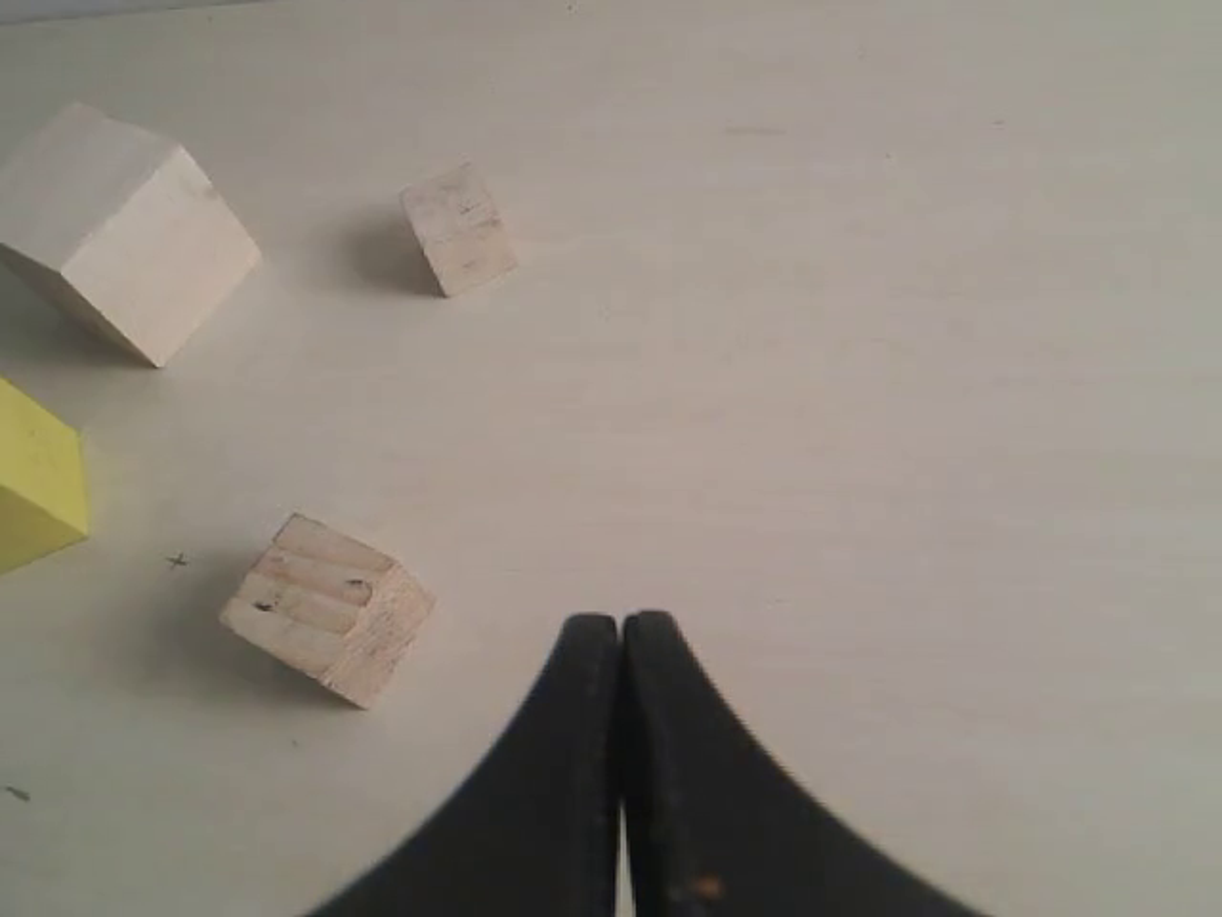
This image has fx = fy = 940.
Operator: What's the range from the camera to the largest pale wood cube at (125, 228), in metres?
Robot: The camera is 0.430 metres from the largest pale wood cube at (125, 228).
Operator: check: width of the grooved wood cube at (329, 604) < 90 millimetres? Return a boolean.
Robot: True
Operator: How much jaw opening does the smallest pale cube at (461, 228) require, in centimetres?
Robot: It's about 3.9 centimetres across.
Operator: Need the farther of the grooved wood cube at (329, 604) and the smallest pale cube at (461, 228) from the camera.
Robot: The smallest pale cube is farther.
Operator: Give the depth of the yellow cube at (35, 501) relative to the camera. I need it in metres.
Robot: Estimated at 0.404 metres.
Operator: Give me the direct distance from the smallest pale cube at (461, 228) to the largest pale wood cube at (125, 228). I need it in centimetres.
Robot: About 15.0 centimetres apart.
